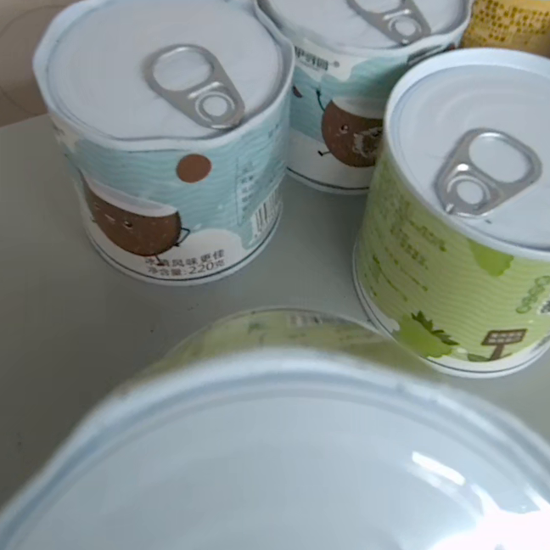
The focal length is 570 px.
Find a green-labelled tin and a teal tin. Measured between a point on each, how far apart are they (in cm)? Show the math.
Green-labelled tin: pixel (519, 173), depth ≈ 15.1 cm
Teal tin: pixel (163, 63), depth ≈ 16.7 cm
Difference across the image ≈ 10.3 cm
Depth difference = 16.7 − 15.1 = 1.6 cm
Straight-line distance = √(difference across the image² + depth difference²) = √(10.3² + 1.6²) = 10.4 cm
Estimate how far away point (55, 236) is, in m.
0.204
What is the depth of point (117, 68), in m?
0.165
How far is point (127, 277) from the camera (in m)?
0.196
